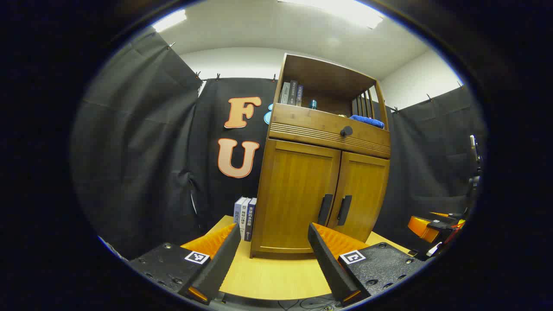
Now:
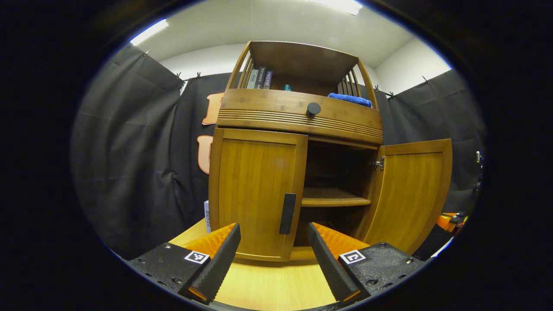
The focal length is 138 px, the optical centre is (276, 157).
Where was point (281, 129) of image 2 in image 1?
[322, 145]
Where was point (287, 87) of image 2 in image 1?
[313, 102]
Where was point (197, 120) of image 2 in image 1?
[217, 122]
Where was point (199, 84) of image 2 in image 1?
[219, 86]
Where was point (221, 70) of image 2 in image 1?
[242, 74]
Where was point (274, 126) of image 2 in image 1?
[317, 142]
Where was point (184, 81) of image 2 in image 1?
[202, 81]
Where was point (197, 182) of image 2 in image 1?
[214, 184]
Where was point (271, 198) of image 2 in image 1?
[312, 198]
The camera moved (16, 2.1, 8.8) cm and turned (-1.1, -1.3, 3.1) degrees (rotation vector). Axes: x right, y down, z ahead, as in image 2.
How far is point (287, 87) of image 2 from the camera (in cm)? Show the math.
In image 1: (313, 102)
Lens distortion: too large to triangulate
Depth ~ 62.3 cm
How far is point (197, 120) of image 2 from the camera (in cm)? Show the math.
In image 1: (217, 122)
Lens distortion: too large to triangulate
Depth ~ 92.4 cm
